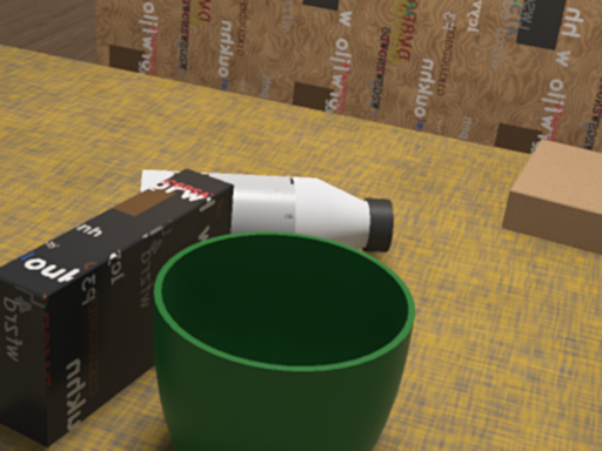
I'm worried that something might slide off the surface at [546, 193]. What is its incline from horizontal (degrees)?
2
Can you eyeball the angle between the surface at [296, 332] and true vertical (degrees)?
11
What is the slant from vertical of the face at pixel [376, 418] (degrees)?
7
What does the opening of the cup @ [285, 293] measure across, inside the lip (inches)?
3.7
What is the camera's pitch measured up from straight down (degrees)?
63
